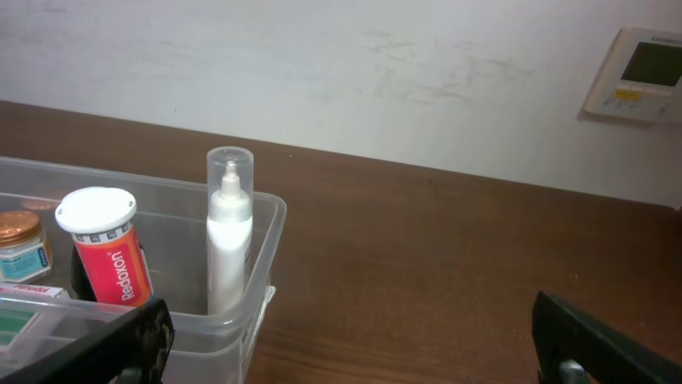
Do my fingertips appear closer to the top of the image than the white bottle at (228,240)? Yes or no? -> no
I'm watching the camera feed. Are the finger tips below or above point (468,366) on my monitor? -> above
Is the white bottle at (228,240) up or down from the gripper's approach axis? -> down
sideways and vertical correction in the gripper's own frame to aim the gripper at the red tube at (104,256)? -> left: 12.3 centimeters, down: 3.5 centimeters
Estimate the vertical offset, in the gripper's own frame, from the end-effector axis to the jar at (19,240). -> down: 7.9 centimeters
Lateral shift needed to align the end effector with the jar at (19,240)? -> left: 25.7 centimeters
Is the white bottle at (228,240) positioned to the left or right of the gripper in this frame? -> left
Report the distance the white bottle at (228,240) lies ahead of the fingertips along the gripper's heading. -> 12.6 centimeters
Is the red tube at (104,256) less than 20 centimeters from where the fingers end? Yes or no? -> yes
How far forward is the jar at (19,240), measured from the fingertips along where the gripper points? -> 16.0 centimeters
